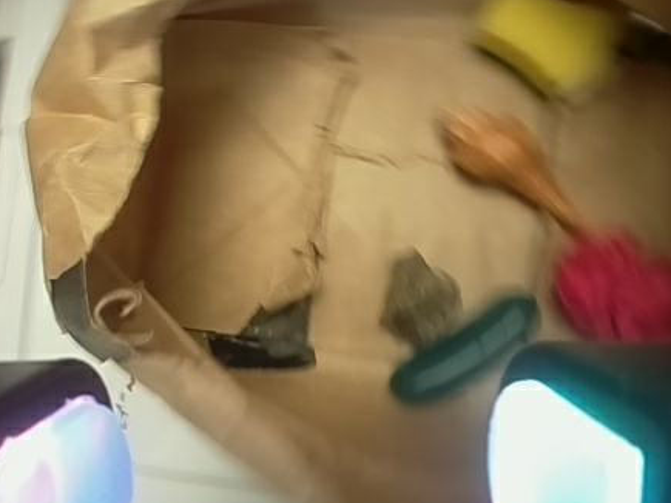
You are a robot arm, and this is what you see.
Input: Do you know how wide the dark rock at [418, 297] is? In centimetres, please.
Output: 3.9 cm
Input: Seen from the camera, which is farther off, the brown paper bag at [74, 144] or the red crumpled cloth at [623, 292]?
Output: The red crumpled cloth
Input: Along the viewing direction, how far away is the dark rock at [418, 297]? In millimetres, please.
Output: 213 mm
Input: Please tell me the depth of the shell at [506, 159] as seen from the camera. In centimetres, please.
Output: 21.9 cm
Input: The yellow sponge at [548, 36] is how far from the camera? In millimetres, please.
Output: 222 mm
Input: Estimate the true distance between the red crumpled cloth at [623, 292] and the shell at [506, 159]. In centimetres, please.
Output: 7.1 cm
